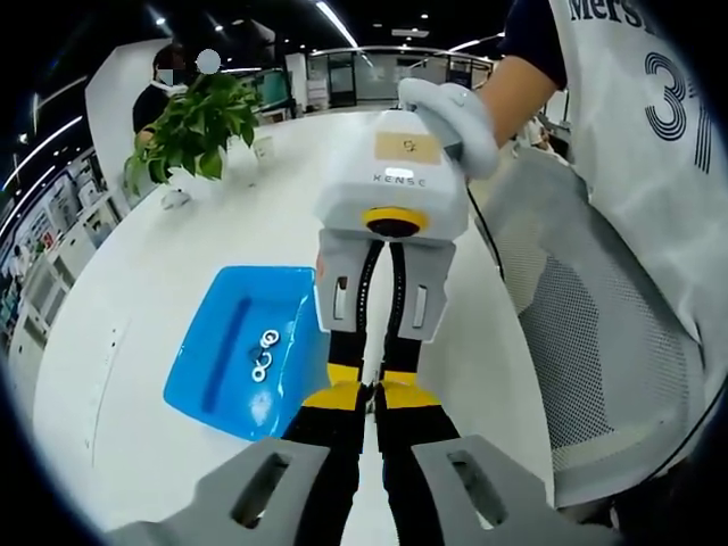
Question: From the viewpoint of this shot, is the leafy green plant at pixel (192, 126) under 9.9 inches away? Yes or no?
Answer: no

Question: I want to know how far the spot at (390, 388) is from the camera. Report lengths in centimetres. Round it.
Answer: 10 centimetres

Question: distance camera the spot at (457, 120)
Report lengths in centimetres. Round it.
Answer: 8 centimetres

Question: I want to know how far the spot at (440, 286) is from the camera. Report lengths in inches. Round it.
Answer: 6 inches

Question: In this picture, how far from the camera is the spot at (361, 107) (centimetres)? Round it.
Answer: 501 centimetres

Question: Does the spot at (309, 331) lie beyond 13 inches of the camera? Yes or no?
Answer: no

